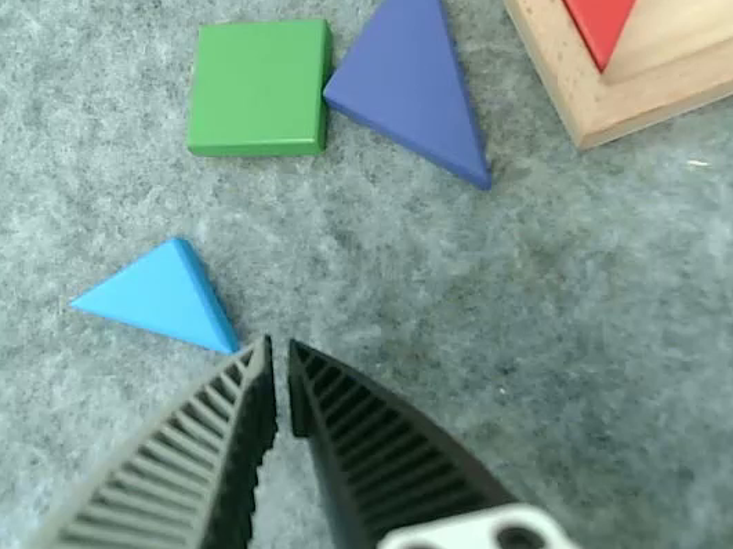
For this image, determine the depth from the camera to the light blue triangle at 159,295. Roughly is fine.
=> roughly 0.15 metres
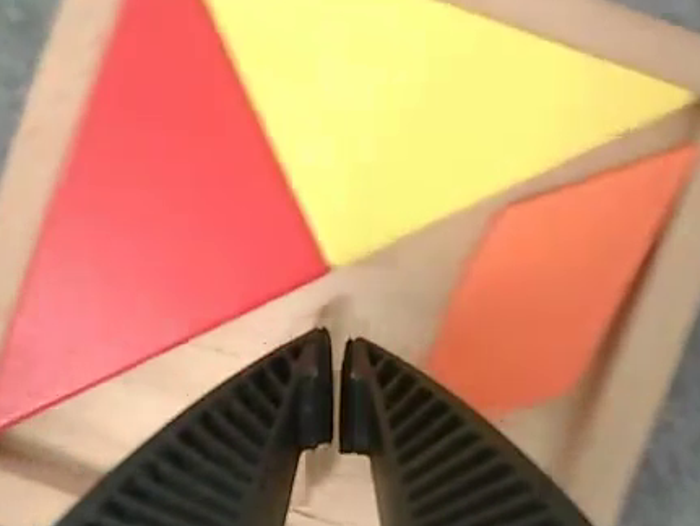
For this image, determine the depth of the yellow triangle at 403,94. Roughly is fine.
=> roughly 0.13 metres
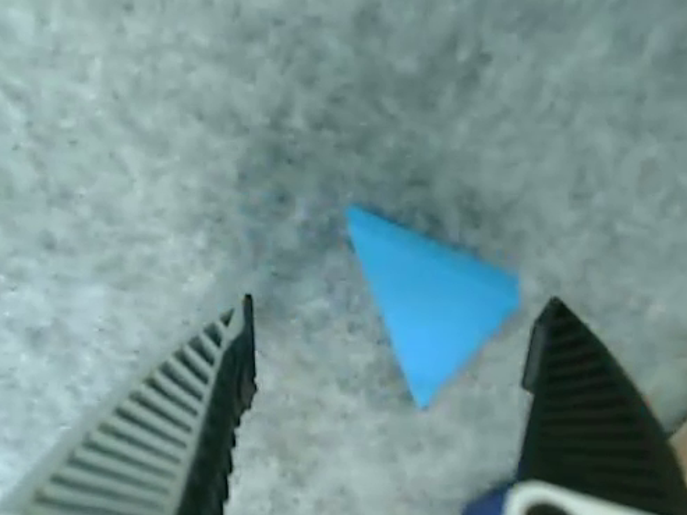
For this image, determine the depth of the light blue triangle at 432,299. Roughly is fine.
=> roughly 0.10 metres
